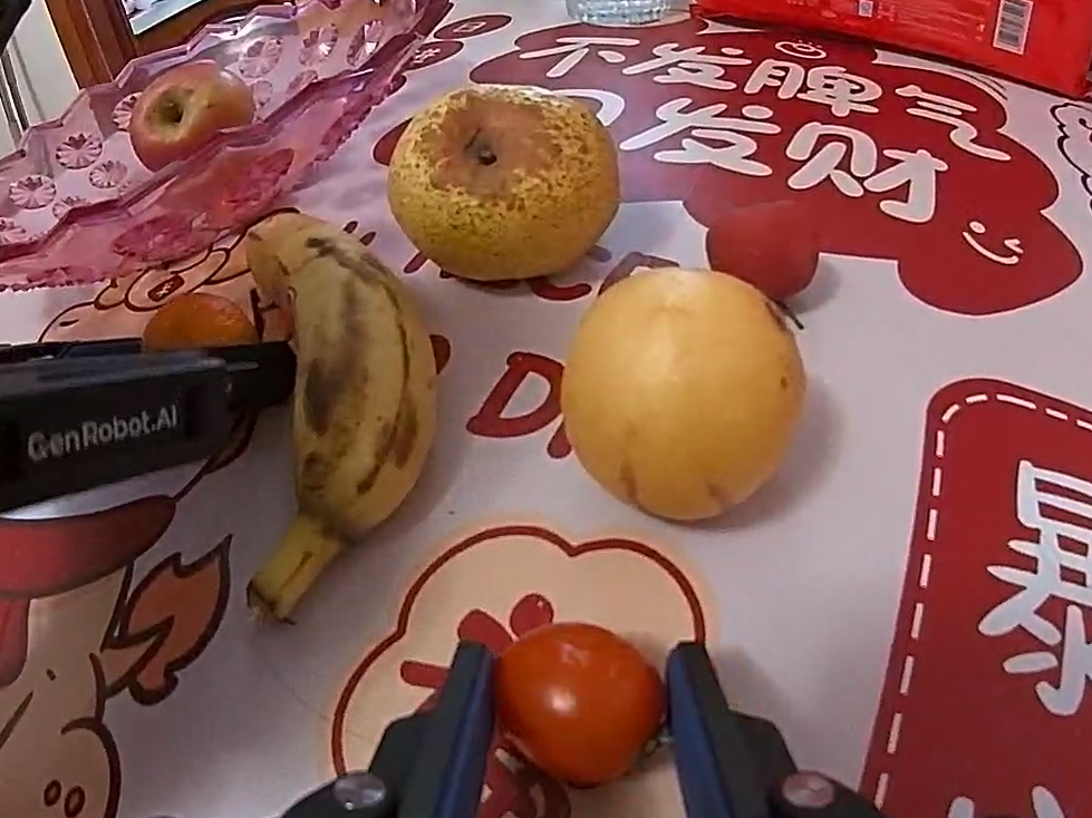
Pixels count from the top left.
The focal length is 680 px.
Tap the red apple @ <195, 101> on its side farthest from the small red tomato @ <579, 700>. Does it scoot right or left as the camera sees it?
right
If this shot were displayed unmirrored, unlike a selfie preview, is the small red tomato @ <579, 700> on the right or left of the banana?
right
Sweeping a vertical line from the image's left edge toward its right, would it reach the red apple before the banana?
yes
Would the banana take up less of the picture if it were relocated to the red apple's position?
yes
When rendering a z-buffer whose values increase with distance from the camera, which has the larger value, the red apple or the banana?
the red apple
